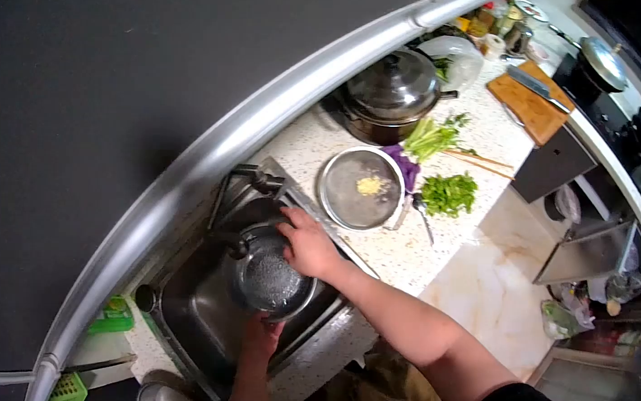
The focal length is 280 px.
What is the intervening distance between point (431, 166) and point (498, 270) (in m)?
1.07

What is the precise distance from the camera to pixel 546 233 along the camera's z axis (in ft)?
4.25

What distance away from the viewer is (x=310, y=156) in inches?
30.04

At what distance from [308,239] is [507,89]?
90.8 centimetres

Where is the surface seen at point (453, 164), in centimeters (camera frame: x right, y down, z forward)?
(37.6, -10.6, 72.7)

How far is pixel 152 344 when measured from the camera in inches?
24.88

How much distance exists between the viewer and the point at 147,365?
0.60 m

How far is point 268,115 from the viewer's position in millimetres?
149

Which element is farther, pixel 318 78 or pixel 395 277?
pixel 395 277

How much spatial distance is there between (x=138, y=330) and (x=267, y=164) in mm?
659

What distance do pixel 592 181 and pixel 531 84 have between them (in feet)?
2.27

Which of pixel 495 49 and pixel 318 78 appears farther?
pixel 495 49

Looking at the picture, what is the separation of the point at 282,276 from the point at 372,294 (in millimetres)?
324

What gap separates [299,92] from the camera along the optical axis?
153mm

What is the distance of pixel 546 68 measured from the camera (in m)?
0.82

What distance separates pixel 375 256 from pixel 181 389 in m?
0.67

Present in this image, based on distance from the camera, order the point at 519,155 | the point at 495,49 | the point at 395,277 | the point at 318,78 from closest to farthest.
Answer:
1. the point at 318,78
2. the point at 395,277
3. the point at 519,155
4. the point at 495,49

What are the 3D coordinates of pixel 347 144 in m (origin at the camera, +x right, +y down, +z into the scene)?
(0.075, -0.155, 0.767)

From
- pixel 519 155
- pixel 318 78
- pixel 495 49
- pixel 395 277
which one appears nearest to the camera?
pixel 318 78

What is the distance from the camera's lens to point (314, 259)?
0.46m

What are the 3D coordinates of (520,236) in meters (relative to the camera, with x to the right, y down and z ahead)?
(1.196, 0.214, 1.355)

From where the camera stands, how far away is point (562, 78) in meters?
0.79

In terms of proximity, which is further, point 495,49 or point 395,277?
point 495,49
